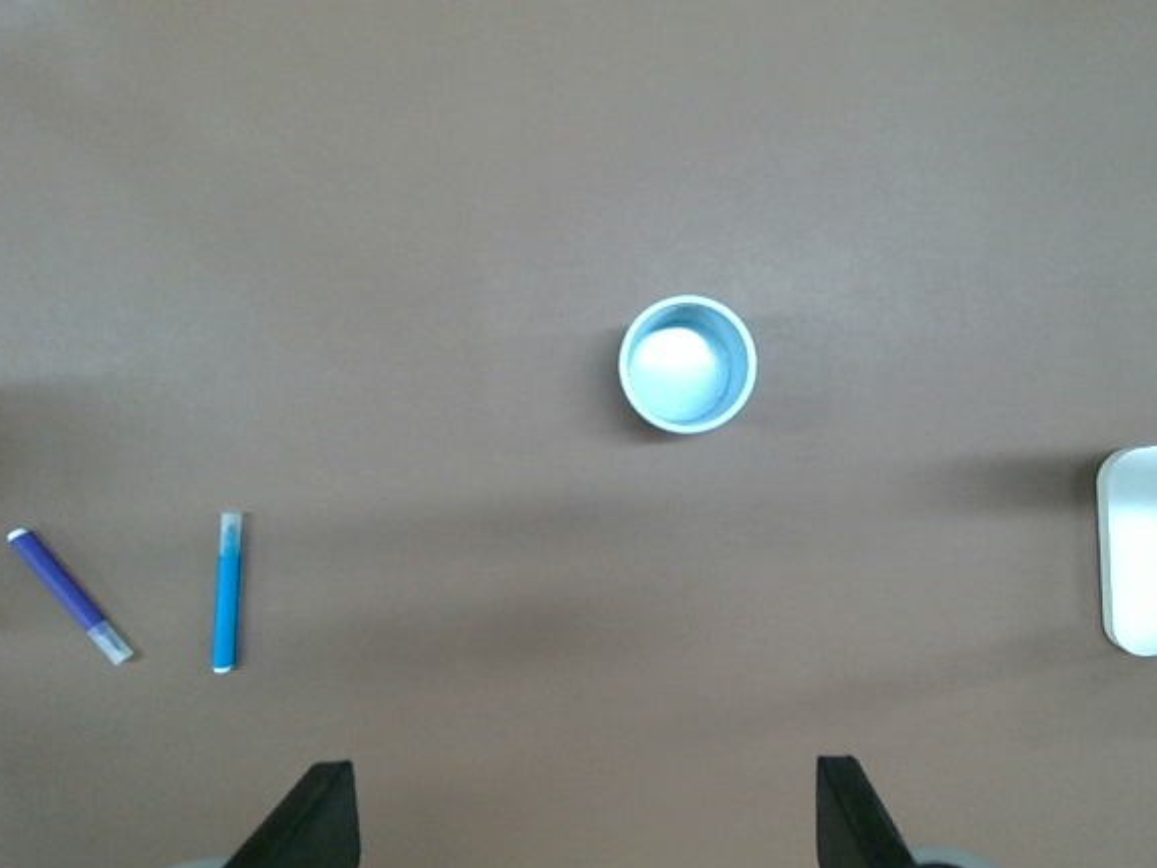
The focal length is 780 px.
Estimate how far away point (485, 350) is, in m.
0.60
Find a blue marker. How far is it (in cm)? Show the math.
Position in the image: (25, 544)
Opposite edges: (16, 531), (123, 660)
Span in pixels = sqrt((123 - 16)^2 + (660 - 531)^2) = 168 px
Actual span ≈ 13.0 cm
Distance = focal length * actual span / span in pixels = 780 * 13.0 / 168 = 60.4 cm
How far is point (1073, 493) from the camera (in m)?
0.62
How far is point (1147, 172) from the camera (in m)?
0.59
